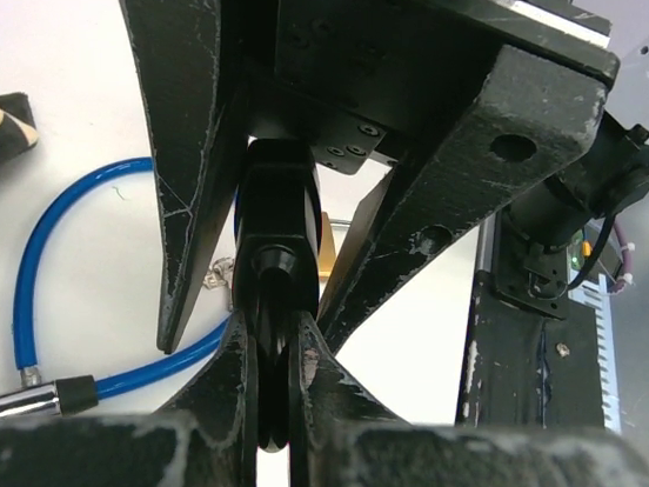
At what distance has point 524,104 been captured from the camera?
8.7cm

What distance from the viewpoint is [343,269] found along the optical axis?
0.147 metres

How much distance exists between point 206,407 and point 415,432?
0.052m

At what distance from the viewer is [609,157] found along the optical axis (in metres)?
0.397

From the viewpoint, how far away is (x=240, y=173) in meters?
0.158

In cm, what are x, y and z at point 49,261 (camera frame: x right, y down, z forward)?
(-19.9, 1.3, 35.1)

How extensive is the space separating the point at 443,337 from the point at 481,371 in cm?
3.8

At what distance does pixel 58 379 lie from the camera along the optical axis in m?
0.288

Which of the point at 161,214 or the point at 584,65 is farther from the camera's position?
the point at 161,214

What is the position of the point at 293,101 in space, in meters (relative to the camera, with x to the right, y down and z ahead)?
(-0.009, -0.039, 0.140)

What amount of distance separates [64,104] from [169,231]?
38.9cm

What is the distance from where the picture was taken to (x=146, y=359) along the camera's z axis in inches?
13.04

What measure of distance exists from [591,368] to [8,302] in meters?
0.454

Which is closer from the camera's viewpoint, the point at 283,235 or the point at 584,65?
the point at 584,65

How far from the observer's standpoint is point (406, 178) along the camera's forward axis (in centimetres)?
12.0

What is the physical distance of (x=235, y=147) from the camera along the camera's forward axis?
145mm

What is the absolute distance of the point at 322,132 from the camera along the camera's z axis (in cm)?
15.2

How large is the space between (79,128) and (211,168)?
1.234ft

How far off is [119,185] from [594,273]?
17.75 inches

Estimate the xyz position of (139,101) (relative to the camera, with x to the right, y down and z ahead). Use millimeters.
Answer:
(-178, -135, 475)

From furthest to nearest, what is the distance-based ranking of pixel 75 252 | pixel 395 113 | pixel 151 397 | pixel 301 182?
1. pixel 75 252
2. pixel 151 397
3. pixel 301 182
4. pixel 395 113

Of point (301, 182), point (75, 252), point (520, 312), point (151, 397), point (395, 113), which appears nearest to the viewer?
point (395, 113)

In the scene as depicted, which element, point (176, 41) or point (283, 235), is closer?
point (176, 41)
